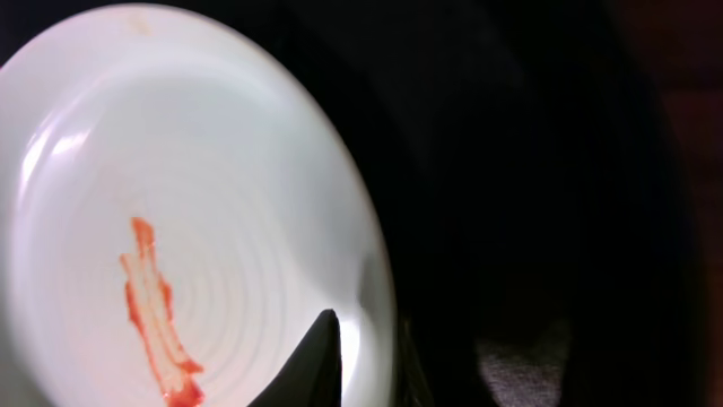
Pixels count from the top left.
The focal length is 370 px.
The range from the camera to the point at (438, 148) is 10.5 centimeters.
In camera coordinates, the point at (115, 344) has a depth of 13.2 centimeters.
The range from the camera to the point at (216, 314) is 11.7 centimeters.
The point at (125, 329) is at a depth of 13.0 centimeters.
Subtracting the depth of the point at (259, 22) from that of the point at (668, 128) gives -3.2 centimeters.
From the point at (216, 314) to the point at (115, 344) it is 4.8 centimeters.
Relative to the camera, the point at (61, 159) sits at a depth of 13.2 centimeters.
